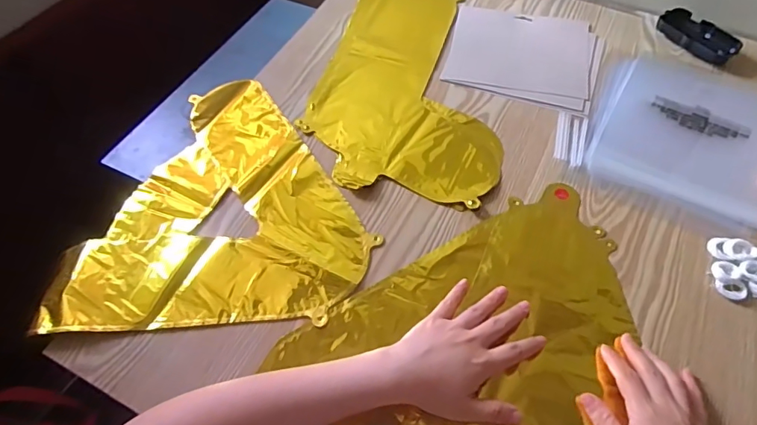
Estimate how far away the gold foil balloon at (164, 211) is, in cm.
55.8
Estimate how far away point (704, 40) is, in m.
0.666
